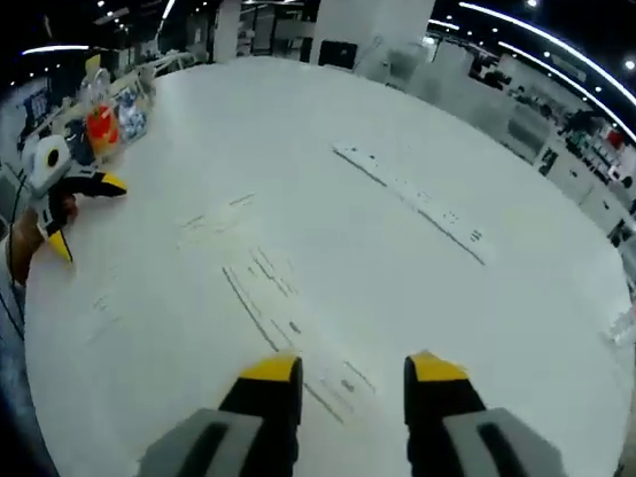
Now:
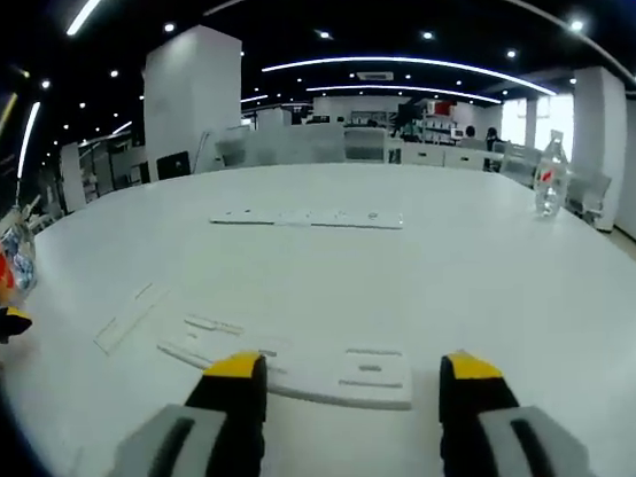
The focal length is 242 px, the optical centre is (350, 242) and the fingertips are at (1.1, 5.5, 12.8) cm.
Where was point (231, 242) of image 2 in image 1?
[337, 186]
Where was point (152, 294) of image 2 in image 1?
[245, 207]
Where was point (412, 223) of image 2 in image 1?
[503, 265]
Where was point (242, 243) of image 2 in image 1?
[346, 194]
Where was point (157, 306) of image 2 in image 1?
[242, 223]
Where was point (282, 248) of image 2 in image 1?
[376, 222]
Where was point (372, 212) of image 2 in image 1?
[478, 230]
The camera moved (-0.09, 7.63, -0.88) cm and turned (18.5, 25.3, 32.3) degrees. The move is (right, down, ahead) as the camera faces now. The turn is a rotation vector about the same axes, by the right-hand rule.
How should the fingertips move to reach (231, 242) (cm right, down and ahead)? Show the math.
Match in image 1: (337, 186)
Lens distortion: small
With the camera's turn undone = (337, 186) rotated by (-18.5, -25.3, -32.3) degrees = (215, 311)
Disparity in y = 311 − 242 = 69 px
Pixels from centre = 311 − 242 = 69 px
Depth = (focal length × move down − pixels from centre × move ahead) / disparity = (242 × 7.63 − 69 × (-0.88)) / 69 = (1846.46 − (-60.72)) / 69 = 1907.18 / 69 = 27.6 cm
Right of the camera ≈ -14.7 cm
Down from the camera ≈ 0.0 cm
Offset = (right, down, depth) − fingertips = (-14.7, 0.0, 27.6) − (1.1, 5.5, 12.8) = (-15.8, -5.5, 14.8) cm
Between the fingers? no
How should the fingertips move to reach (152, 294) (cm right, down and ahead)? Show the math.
Match in image 1: (245, 207)
Lens distortion: too large to triangulate
Depth by eye ≈ 17.9 cm
Right of the camera ≈ -19.9 cm
Down from the camera ≈ 5.2 cm
Offset = (right, down, depth) − fingertips = (-19.9, 5.2, 17.9) − (1.1, 5.5, 12.8) = (-21.0, -0.3, 5.1) cm
Between the fingers? no
